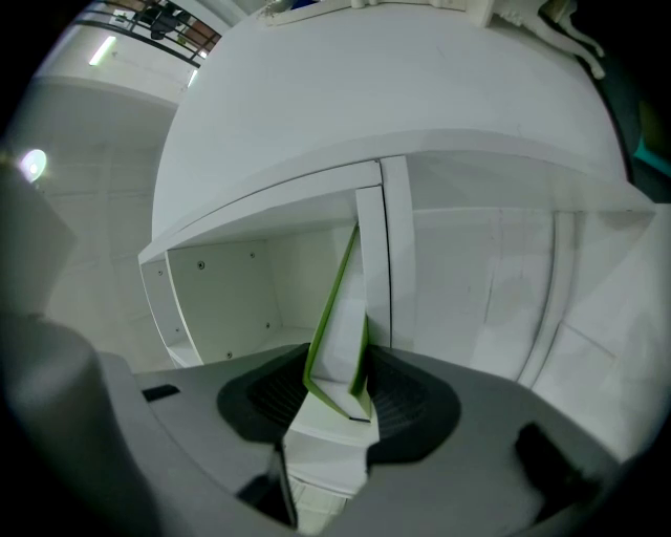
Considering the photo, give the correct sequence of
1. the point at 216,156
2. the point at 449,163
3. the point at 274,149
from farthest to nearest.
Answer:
the point at 216,156 → the point at 274,149 → the point at 449,163

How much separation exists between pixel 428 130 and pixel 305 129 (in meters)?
0.38

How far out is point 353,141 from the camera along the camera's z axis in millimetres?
77

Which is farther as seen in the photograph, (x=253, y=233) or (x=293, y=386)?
(x=253, y=233)

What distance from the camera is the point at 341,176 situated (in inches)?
3.33

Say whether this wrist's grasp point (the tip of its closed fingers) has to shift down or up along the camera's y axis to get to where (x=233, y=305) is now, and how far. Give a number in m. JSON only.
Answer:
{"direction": "down", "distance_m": 0.028}

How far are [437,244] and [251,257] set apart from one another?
41.2 centimetres

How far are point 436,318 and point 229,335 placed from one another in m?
0.45

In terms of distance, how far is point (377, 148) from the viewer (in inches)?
2.98

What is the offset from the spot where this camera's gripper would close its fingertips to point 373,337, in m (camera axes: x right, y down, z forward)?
(0.035, 0.000, 0.006)

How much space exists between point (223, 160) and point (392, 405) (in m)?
0.68

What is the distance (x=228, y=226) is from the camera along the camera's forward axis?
12.9 centimetres

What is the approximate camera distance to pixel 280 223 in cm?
18.2

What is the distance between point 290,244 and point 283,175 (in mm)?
289

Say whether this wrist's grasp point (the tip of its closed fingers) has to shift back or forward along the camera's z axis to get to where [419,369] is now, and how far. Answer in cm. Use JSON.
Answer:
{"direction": "back", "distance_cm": 4.9}

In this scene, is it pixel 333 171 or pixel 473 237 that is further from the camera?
pixel 473 237

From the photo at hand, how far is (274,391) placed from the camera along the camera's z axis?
5.8 cm

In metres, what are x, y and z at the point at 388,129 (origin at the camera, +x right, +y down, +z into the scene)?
(0.110, -0.295, 0.269)

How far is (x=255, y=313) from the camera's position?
0.34 m

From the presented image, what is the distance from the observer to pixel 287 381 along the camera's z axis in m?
0.07

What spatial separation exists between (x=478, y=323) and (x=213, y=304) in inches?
22.61

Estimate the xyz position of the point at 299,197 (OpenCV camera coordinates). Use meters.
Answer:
(-0.024, -0.043, 0.093)

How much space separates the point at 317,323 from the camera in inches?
15.70

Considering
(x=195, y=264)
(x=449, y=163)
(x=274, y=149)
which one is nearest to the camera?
(x=449, y=163)

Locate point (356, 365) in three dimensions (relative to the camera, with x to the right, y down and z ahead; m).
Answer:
(0.012, 0.057, 0.083)

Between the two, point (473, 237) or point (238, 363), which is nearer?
point (238, 363)

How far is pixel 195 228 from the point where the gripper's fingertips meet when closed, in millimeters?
172
